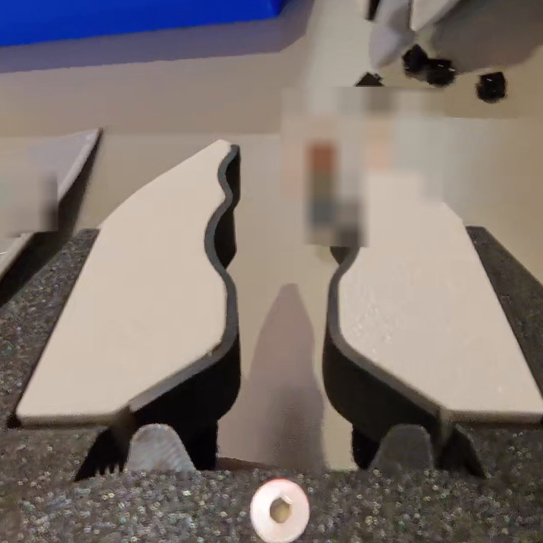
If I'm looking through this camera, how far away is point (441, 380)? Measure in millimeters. about 70 mm
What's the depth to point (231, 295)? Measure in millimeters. about 82 mm
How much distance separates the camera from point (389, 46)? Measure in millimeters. about 230 mm
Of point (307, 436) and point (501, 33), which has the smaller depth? point (307, 436)
